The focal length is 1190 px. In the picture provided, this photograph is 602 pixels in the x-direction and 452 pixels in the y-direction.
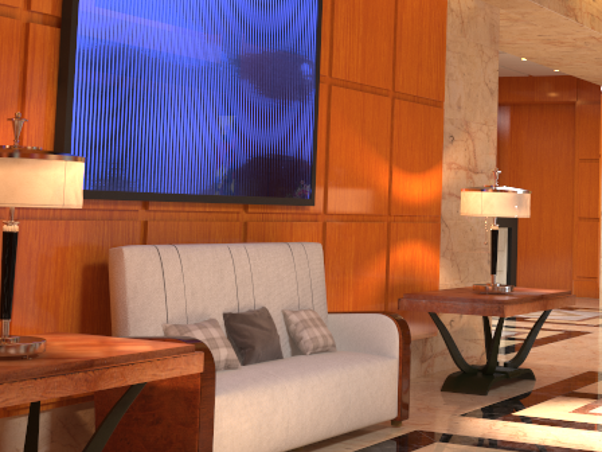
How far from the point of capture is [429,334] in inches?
325

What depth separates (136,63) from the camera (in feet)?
17.8

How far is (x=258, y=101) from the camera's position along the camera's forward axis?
6.26 m

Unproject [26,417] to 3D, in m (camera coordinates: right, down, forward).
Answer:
(-1.11, 0.77, 5.13)

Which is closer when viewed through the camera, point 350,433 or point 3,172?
point 3,172

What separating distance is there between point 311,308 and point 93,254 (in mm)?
1356

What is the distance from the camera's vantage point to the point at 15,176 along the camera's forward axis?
154 inches

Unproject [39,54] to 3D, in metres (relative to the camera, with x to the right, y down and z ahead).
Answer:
(-1.07, -0.71, 5.00)

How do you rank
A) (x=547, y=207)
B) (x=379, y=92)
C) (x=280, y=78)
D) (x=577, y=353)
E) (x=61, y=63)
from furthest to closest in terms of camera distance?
(x=547, y=207)
(x=577, y=353)
(x=379, y=92)
(x=280, y=78)
(x=61, y=63)

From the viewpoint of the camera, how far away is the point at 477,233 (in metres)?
8.96

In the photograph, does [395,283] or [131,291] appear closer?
[131,291]

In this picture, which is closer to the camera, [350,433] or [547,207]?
[350,433]

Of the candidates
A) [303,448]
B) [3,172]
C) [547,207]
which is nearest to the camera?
[3,172]

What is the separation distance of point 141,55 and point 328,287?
6.99 ft

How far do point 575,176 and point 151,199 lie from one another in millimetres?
11407

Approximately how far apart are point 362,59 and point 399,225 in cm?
116

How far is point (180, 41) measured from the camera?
569 centimetres

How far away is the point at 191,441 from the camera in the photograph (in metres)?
4.82

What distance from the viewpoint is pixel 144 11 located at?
5458 millimetres

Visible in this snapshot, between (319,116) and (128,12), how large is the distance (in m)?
1.77

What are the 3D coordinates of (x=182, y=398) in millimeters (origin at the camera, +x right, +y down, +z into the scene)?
(-457, 670, 4847)

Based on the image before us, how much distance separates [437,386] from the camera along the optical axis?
774 centimetres

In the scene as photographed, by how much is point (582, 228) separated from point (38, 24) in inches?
475
